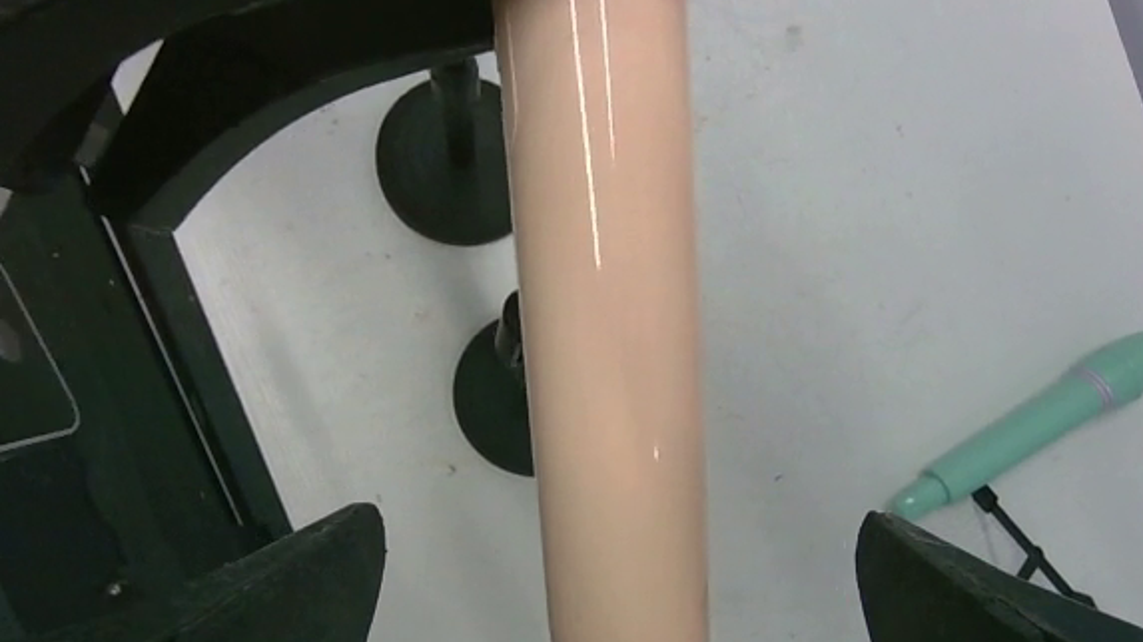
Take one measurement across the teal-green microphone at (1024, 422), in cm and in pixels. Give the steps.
Actual span ≈ 3.5 cm
Edge pixels: (1016, 407), (1041, 450)
Apparent span = √((1041 − 1016)² + (450 − 407)²) = 50 px
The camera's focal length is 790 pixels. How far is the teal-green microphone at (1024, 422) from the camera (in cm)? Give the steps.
Distance from the camera = focal length × actual span ÷ apparent span = 790 × 3.5 ÷ 50 = 55.3 cm
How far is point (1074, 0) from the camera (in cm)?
59.6
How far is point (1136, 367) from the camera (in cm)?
55.8
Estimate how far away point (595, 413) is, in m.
0.132
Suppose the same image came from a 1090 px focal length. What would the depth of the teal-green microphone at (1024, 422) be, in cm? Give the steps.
Distance from the camera = focal length × actual span ÷ apparent span = 1090 × 3.5 ÷ 50 = 76.3 cm
